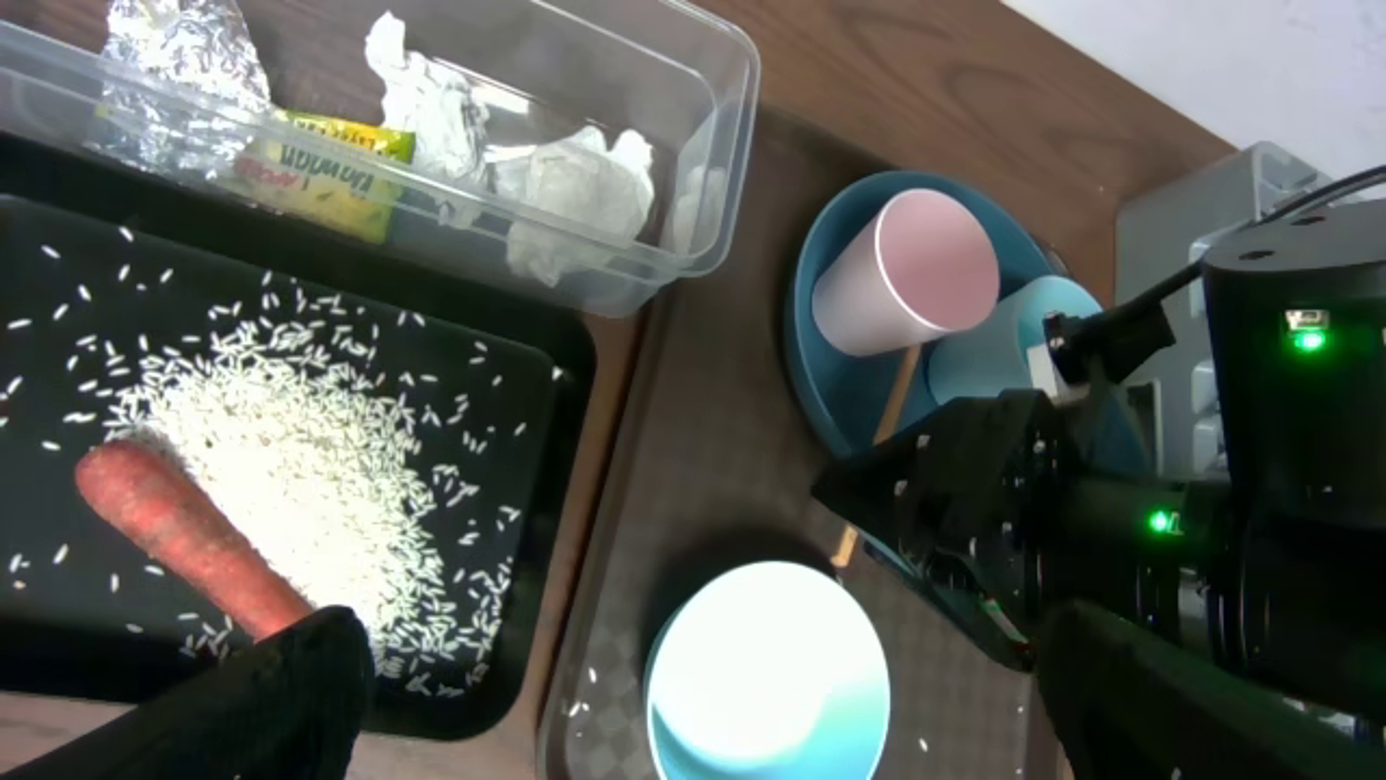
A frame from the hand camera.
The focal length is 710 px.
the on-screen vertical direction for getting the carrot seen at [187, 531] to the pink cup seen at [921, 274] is up
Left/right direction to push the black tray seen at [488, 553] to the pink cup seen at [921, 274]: right.
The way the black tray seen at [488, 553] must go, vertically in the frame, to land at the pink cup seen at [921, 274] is up.
